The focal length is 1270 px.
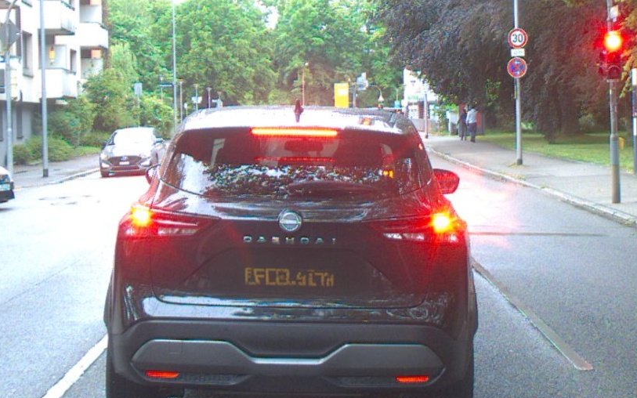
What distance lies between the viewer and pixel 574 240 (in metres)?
17.3

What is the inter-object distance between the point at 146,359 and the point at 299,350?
68 centimetres

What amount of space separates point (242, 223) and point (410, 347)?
0.92 meters

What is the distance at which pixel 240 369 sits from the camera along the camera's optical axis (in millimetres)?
5763

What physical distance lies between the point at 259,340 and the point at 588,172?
2830 cm

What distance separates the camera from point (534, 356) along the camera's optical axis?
8.60 meters

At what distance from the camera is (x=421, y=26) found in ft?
196

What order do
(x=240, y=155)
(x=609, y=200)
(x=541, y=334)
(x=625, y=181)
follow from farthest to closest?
(x=625, y=181)
(x=609, y=200)
(x=541, y=334)
(x=240, y=155)

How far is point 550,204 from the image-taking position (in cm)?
2429

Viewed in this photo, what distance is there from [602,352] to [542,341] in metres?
0.58

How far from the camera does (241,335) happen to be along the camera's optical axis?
5798 millimetres

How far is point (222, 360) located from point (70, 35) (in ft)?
175

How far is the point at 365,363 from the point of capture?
5.69 m

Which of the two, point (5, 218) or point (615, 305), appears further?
point (5, 218)

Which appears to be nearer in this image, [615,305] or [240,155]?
[240,155]

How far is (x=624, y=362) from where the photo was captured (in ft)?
27.6

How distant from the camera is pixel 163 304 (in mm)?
5833

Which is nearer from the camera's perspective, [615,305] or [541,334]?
[541,334]

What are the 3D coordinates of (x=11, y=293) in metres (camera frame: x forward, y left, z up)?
(11.94, 2.86, -0.84)

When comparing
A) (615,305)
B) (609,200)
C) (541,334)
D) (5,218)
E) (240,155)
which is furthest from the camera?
(609,200)

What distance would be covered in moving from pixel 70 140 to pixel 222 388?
162 feet

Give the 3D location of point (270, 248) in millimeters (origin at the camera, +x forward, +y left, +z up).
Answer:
(5719, 213, -211)

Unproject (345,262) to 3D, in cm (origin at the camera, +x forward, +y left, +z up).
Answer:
(574, -12, -27)
